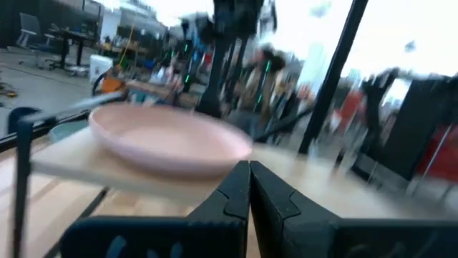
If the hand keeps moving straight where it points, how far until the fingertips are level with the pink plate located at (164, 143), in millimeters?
183 mm.

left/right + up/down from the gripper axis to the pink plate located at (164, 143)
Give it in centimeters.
Left by 9.7 cm / down by 6.4 cm.

